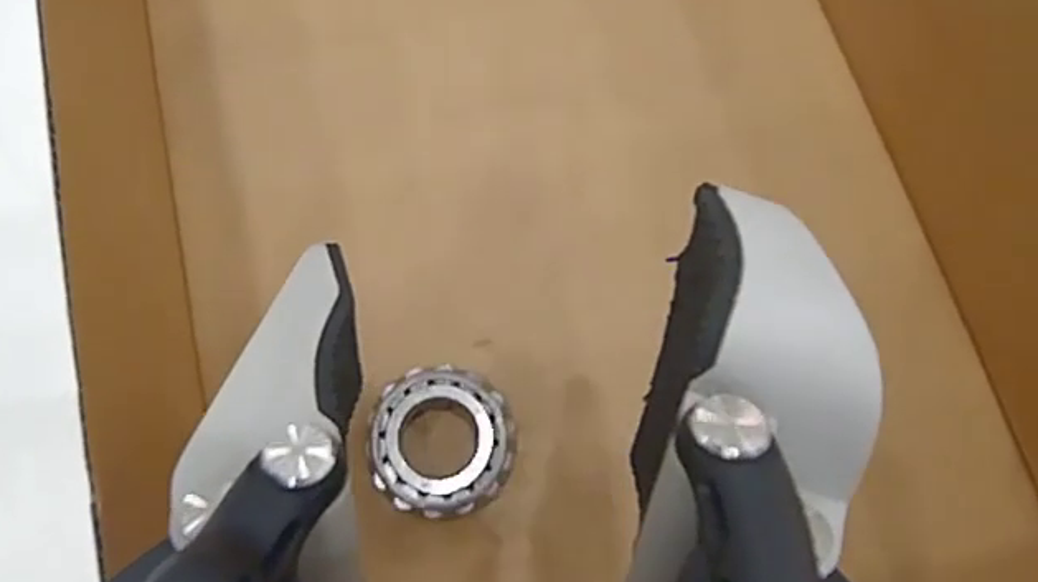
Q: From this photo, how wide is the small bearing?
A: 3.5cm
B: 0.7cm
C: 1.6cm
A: A: 3.5cm
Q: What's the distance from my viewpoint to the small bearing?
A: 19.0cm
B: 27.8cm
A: A: 19.0cm
